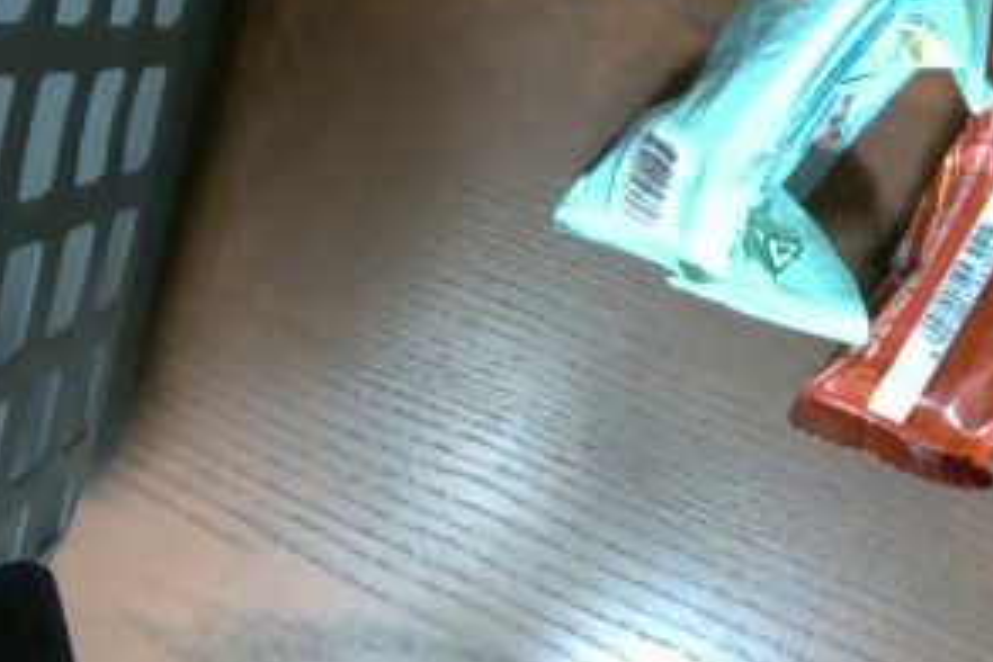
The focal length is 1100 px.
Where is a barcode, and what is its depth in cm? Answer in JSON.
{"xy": [650, 157], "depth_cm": 26.1}
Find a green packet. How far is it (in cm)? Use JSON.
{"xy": [866, 5], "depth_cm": 23.9}
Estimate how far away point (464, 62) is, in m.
0.302
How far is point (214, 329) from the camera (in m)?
0.325
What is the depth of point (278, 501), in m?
0.329
